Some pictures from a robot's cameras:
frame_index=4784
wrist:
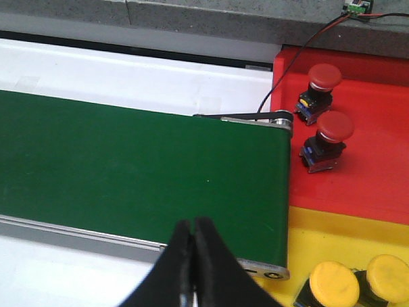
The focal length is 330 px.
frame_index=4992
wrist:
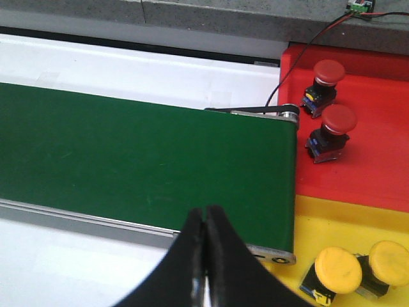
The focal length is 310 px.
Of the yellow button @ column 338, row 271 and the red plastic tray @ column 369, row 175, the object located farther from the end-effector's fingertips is the red plastic tray.
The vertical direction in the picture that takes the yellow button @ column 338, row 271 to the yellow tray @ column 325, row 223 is up.
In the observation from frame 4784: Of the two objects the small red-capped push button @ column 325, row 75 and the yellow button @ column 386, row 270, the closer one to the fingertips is the yellow button.
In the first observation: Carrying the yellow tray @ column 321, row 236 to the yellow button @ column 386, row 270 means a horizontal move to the right in the frame.
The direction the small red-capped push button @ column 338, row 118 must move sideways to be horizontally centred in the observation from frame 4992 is left.
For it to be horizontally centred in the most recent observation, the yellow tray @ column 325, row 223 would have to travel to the left.
